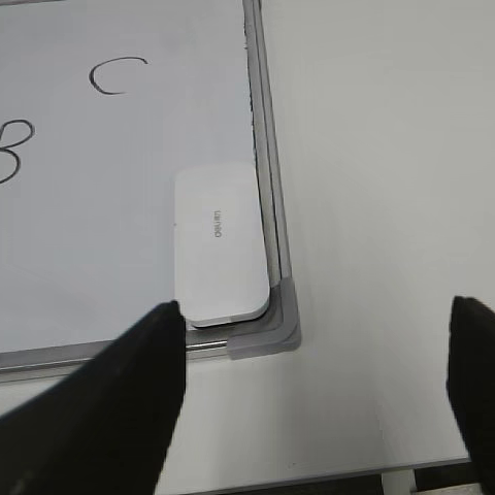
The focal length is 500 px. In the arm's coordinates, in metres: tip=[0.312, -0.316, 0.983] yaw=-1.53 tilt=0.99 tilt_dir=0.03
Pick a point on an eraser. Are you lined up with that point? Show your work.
Eraser: at (220, 246)
Spot straight below the gripper: (306, 465)
Error right in the image ≈ -0.060 m
Error up in the image ≈ 0.141 m
Image right, in the arm's axes = (cos(yaw), sin(yaw)) = (cos(-1.53), sin(-1.53)) = (0.041, -0.999)
Image up, in the arm's axes = (-sin(yaw), cos(yaw)) = (0.999, 0.041)
Move = error right · image right + error up · image up = -0.060 · (0.041, -0.999) + 0.141 · (0.999, 0.041) = (0.138, 0.066) m
Target = tip + move = (0.312, -0.316) + (0.138, 0.066) = (0.450, -0.250) m
Distance to move = √(0.138² + 0.066²) = 0.153 m
Lined up (within 0.02 m)? 0.153 ≥ 0.02, so no
